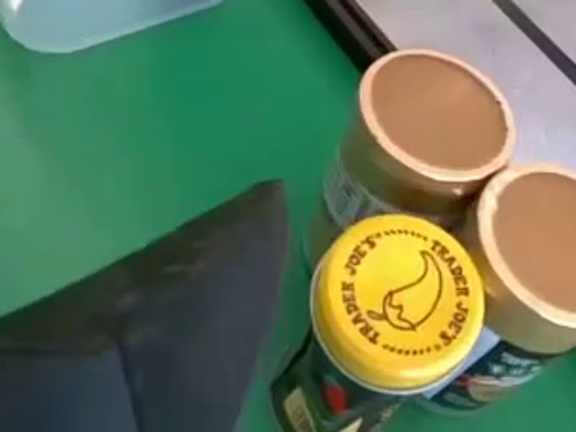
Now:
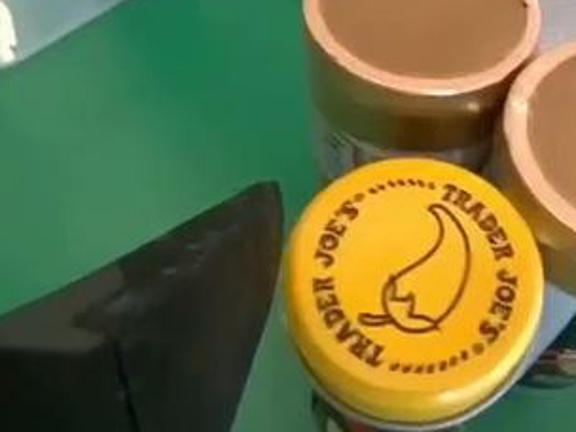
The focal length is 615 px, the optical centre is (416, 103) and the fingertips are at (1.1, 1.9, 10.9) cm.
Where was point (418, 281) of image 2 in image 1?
[407, 297]
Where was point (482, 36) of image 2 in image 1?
[473, 146]
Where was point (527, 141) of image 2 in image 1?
[491, 224]
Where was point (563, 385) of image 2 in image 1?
[465, 407]
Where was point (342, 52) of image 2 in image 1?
[381, 134]
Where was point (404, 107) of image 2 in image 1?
[414, 181]
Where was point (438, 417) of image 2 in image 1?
[400, 386]
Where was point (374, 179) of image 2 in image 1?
[388, 225]
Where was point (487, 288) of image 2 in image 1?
[449, 312]
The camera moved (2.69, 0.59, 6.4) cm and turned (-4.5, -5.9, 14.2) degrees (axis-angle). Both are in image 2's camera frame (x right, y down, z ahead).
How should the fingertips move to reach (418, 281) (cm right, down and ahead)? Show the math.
Match in image 1: (407, 297)
Lens distortion: small
With the camera's turn undone = (407, 297) rotated by (4.5, 5.9, -14.2) degrees = (511, 235)
Parallax in x = 511 - 418 = 93 px
Pixels from centre = 511 - 416 = 95 px
Depth = (focal length * move right - pixels from centre * move ahead) / parallax = (615 * 2.69 - 95 * 6.4) / 93 = (1654.35 - 608) / 93 = 1046.35 / 93 = 11.3 cm
Right of the camera = (x - centre x) * depth / focal length = (418 - 416) * 11.3 / 615 = 0.0 cm
Down from the camera = (y - centre y) * depth / focal length = (281 - 103) * 11.3 / 615 = 3.3 cm
From the fingertips = (right, down, depth) - fingertips = (0.0, 3.3, 11.3) - (1.1, 1.9, 10.9) = (-1.1, 1.4, 0.4) cm
Between the fingers? maybe
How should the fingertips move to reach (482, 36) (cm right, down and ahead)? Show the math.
Match in image 1: (473, 146)
Lens distortion: small
With the camera's turn undone = (473, 146) rotated by (4.5, 5.9, -14.2) degrees = (540, 75)
Parallax in x = 540 - 482 = 58 px
Pixels from centre = 540 - 416 = 124 px
Depth = (focal length * move right - pixels from centre * move ahead) / parallax = (615 * 2.69 - 124 * 6.4) / 58 = (1654.35 - 793.6) / 58 = 860.75 / 58 = 14.8 cm
Right of the camera = (x - centre x) * depth / focal length = (482 - 416) * 14.8 / 615 = 1.6 cm
Down from the camera = (y - centre y) * depth / focal length = (36 - 103) * 14.8 / 615 = -1.6 cm
From the fingertips = (right, down, depth) - fingertips = (1.6, -1.6, 14.8) - (1.1, 1.9, 10.9) = (0.5, -3.5, 3.9) cm
Between the fingers? no
